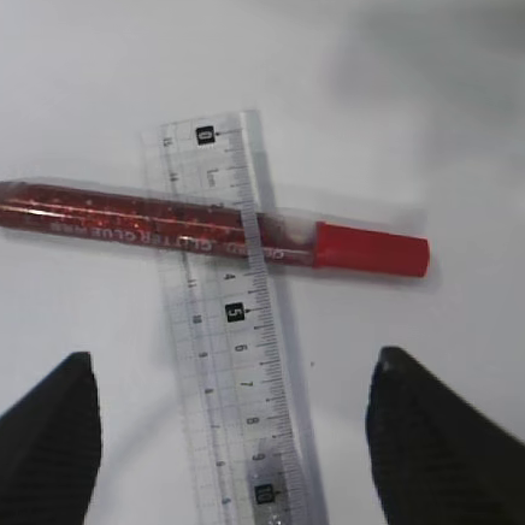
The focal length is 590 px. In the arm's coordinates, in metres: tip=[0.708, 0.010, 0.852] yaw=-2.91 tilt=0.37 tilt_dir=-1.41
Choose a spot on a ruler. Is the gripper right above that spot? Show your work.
Ruler: pixel (257, 508)
Where the gripper would land: (223, 322)
Gap right in the picture: about 0.009 m
Gap up in the picture: about -0.053 m
Picture right, in the arm's axes = (cos(yaw), sin(yaw)) = (cos(-2.91), sin(-2.91)) = (-0.973, -0.230)
Picture up, in the arm's axes = (-sin(yaw), cos(yaw)) = (0.230, -0.973)
Move = gap right * picture right + gap up * picture up = 0.009 * (-0.973, -0.230) + (-0.053) * (0.230, -0.973) = (-0.021, 0.049) m
Target = tip + move = (0.708, 0.010) + (-0.021, 0.049) = (0.687, 0.059) m
Length of the move = sqrt((-0.021)^2 + 0.049^2) = 0.053 m
Lined up (within 0.02 m)? 0.053 >= 0.02, so no
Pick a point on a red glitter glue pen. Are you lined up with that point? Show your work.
Red glitter glue pen: pixel (22, 205)
Where the gripper would land: (223, 322)
Gap right in the picture: about -0.056 m
Gap up in the picture: about 0.034 m
Picture right, in the arm's axes = (cos(yaw), sin(yaw)) = (cos(-2.91), sin(-2.91)) = (-0.973, -0.230)
Picture up, in the arm's axes = (-sin(yaw), cos(yaw)) = (0.230, -0.973)
Move = gap right * picture right + gap up * picture up = -0.056 * (-0.973, -0.230) + 0.034 * (0.230, -0.973) = (0.062, -0.020) m
Target = tip + move = (0.708, 0.010) + (0.062, -0.020) = (0.770, -0.010) m
Length of the move = sqrt(0.062^2 + (-0.020)^2) = 0.065 m
Lined up (within 0.02 m)? 0.065 >= 0.02, so no
